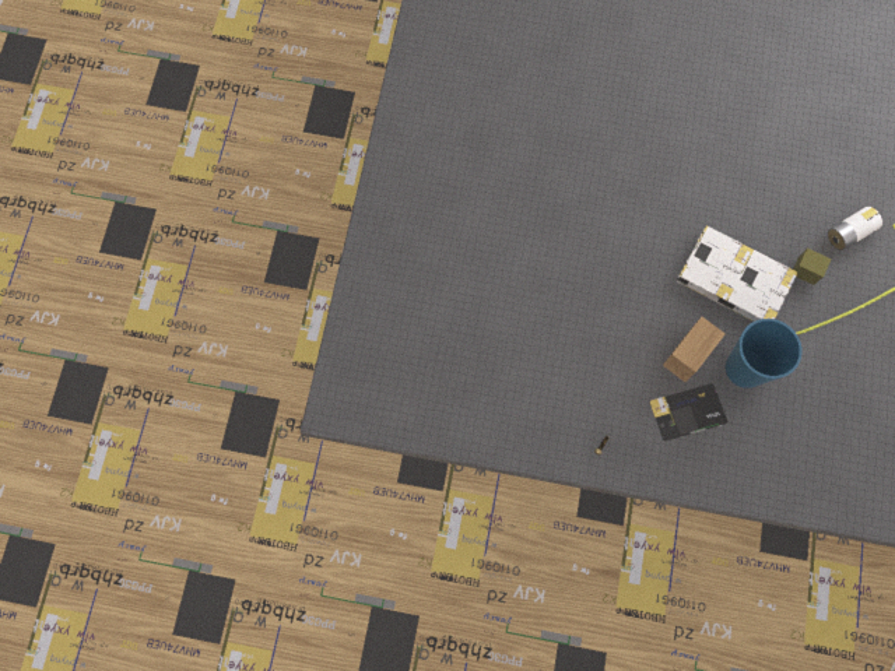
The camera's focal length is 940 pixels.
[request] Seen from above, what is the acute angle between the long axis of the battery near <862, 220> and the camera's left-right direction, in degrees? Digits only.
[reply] 31
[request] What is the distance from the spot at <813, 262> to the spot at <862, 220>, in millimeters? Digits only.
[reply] 91
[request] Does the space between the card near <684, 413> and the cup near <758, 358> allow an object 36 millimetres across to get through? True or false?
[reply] false
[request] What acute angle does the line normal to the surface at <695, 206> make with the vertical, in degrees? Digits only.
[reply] 0
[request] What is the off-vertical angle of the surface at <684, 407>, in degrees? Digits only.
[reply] 90
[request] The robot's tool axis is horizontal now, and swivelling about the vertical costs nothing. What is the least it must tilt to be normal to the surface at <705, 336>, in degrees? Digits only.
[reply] 90
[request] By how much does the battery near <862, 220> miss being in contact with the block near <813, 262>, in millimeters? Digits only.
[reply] 32
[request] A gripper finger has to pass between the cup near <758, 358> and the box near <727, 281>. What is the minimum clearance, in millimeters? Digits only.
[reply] 34
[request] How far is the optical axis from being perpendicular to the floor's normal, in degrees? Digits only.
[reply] 73
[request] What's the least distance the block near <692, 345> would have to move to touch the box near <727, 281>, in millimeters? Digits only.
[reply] 49
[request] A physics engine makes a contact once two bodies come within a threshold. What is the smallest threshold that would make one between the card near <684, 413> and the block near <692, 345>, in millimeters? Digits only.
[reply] 10
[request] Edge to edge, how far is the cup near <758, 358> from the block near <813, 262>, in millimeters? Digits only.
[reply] 116
